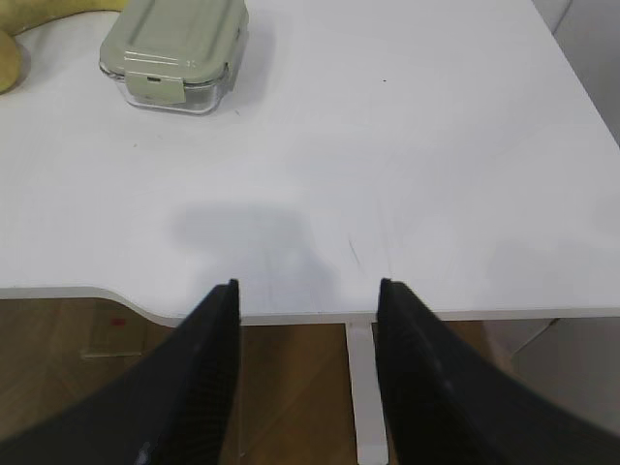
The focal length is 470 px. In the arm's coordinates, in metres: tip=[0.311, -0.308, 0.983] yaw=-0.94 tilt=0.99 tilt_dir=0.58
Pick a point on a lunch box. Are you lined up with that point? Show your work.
Lunch box: at (175, 47)
Where the gripper would land if lowered straight down: (276, 431)
Gap right in the picture ~ -0.089 m
Gap up in the picture ~ 0.283 m
Picture right, in the arm's axes = (cos(yaw), sin(yaw)) = (cos(-0.94), sin(-0.94)) = (0.590, -0.808)
Picture up, in the arm's axes = (-sin(yaw), cos(yaw)) = (0.808, 0.590)
Move = gap right * picture right + gap up * picture up = -0.089 * (0.590, -0.808) + 0.283 * (0.808, 0.590) = (0.176, 0.239) m
Goal = tip + move = (0.311, -0.308) + (0.176, 0.239) = (0.487, -0.069) m
Length of the move = sqrt(0.176**2 + 0.239**2) = 0.297 m
Lined up (within 0.02 m)? 0.297 >= 0.02, so no
